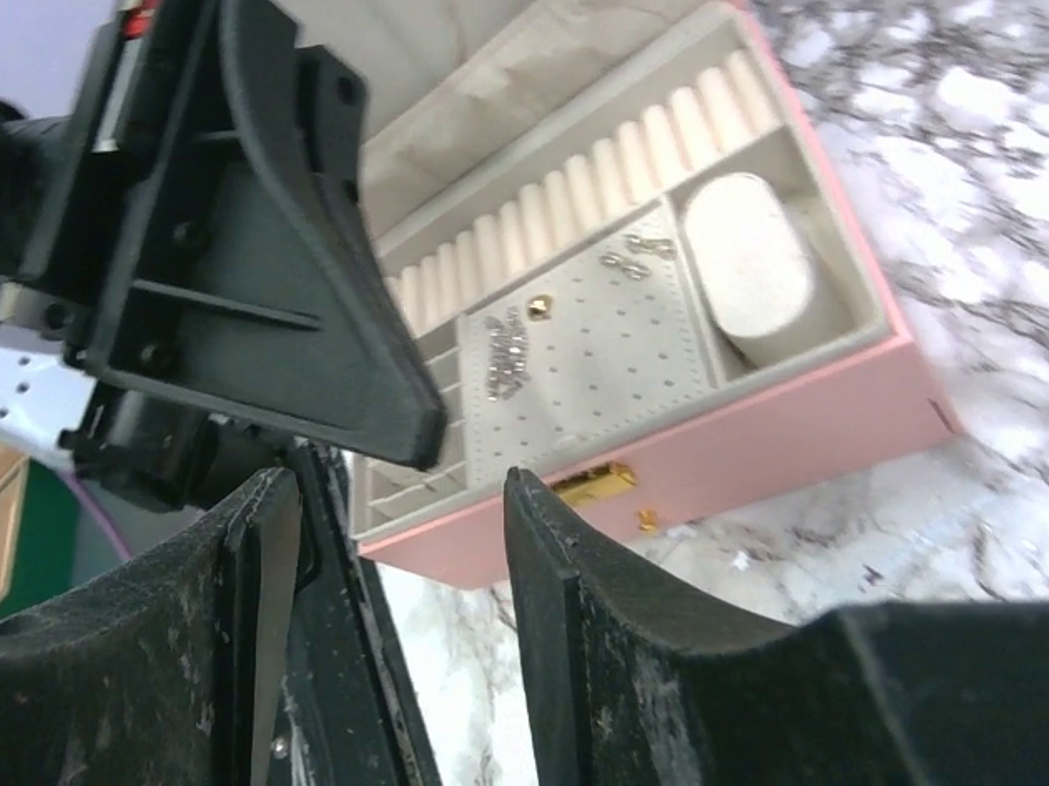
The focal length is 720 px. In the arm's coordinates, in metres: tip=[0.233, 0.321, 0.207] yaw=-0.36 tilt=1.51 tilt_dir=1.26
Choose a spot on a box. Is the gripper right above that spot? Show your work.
Box: pixel (639, 280)
Spot straight below the gripper: (399, 482)
Gap right in the picture ≈ 0.020 m
Gap up in the picture ≈ 0.128 m
Picture right, in the arm's axes = (cos(yaw), sin(yaw)) = (cos(-0.36), sin(-0.36)) = (0.936, -0.352)
Picture up, in the arm's axes = (-sin(yaw), cos(yaw)) = (0.352, 0.936)
Move = gap right * picture right + gap up * picture up = 0.020 * (0.936, -0.352) + 0.128 * (0.352, 0.936) = (0.064, 0.113) m
Target = tip + move = (0.233, 0.321) + (0.064, 0.113) = (0.297, 0.434) m
Length of the move = sqrt(0.064^2 + 0.113^2) = 0.130 m
Lined up (within 0.02 m)? 0.130 >= 0.02, so no
